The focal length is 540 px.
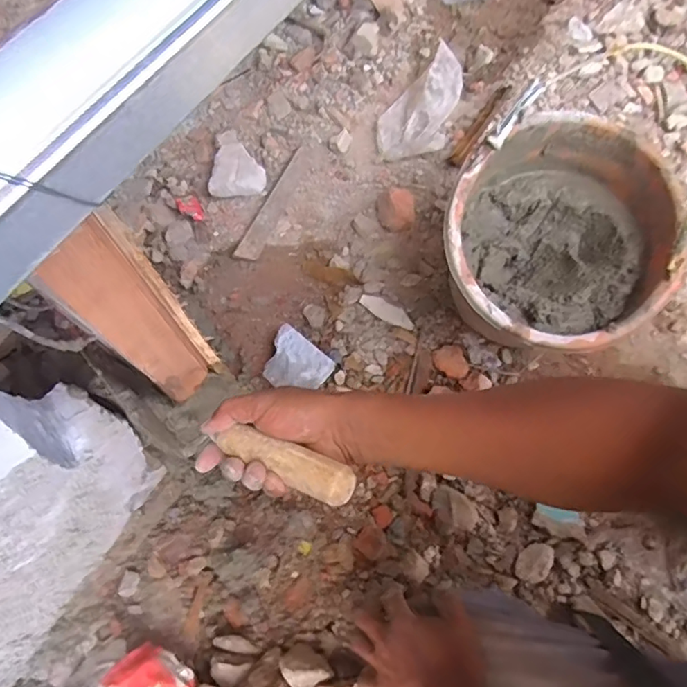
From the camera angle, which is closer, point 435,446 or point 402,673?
point 435,446

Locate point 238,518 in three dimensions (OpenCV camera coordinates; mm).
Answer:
(-132, 220, 686)

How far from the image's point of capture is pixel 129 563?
2.103 ft

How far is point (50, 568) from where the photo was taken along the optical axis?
53.4 centimetres

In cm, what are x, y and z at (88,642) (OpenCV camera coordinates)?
(-28.8, 33.8, 61.7)

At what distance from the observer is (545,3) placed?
95.7 cm

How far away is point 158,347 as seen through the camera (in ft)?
1.585

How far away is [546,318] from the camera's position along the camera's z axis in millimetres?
568

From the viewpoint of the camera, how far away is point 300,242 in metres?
0.809

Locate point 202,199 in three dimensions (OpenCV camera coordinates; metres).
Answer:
(-0.216, -0.221, 0.834)

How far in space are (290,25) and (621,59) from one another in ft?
1.791

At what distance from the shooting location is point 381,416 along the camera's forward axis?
421 mm

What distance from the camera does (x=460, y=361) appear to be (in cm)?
71.2

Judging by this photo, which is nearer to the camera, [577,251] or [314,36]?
[577,251]

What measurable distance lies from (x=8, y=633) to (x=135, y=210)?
1.852ft

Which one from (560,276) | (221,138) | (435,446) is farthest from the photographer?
(221,138)

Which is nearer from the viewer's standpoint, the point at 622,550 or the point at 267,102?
the point at 622,550

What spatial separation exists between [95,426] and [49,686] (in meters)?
0.325

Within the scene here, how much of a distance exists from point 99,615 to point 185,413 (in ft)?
0.822

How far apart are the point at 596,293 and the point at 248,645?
56.0cm

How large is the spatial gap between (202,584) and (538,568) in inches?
15.68

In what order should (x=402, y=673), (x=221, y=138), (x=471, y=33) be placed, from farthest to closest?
(x=471, y=33) → (x=221, y=138) → (x=402, y=673)

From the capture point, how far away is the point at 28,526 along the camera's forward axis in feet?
1.559
